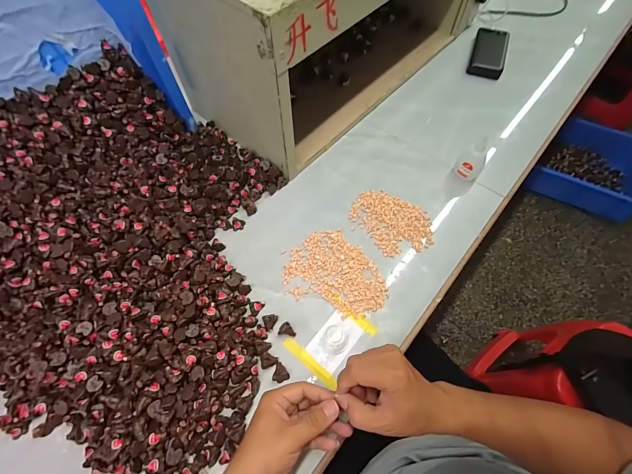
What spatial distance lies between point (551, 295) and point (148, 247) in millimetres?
1376

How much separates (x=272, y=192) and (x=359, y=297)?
0.241 m

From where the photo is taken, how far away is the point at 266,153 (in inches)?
22.86

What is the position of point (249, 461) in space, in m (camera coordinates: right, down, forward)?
(-0.067, 0.226, 0.320)

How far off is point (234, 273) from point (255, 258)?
0.042 meters

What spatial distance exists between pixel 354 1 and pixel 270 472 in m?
0.562

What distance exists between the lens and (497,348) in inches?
40.30

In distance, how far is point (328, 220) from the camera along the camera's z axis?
0.542 m

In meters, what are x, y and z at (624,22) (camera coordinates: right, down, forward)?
(0.808, -0.563, 0.832)

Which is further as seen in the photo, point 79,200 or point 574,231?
point 574,231

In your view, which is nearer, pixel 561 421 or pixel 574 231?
pixel 561 421

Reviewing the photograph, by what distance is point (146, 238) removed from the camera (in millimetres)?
462

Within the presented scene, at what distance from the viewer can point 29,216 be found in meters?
0.451

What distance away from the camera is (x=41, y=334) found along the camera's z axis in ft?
1.370

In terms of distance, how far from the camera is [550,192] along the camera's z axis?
4.573 ft

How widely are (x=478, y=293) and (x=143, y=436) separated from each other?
3.867ft

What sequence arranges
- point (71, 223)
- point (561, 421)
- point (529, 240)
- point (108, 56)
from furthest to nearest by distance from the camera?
point (529, 240) → point (108, 56) → point (71, 223) → point (561, 421)

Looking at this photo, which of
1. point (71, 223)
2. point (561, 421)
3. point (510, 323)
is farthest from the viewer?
point (510, 323)

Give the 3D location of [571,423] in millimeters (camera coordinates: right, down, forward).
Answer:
(287, 209, 356)

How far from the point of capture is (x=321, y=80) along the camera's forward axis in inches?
26.87

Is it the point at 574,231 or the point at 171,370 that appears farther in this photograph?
the point at 574,231

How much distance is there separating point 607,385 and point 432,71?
2.507 feet

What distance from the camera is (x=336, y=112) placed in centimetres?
64.2
